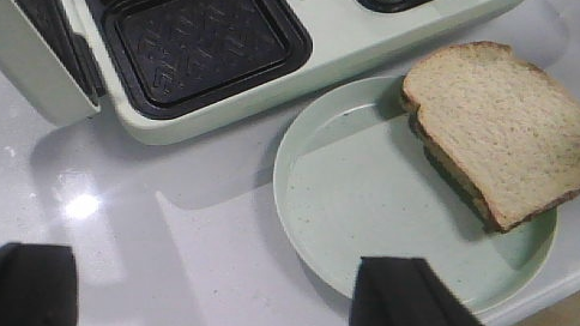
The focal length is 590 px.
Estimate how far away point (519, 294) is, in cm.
37.6
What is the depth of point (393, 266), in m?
0.107
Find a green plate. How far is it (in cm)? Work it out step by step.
Position in the image: (358, 189)
Opposite edges: (295, 120), (503, 300)
Size in pixels = √((503 − 295)² + (300 − 120)²) = 275 px
True size ≈ 17.9 cm
Distance from the camera = focal length × true size ÷ size in pixels = 590 × 17.9 ÷ 275 = 38.4 cm
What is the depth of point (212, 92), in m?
0.404
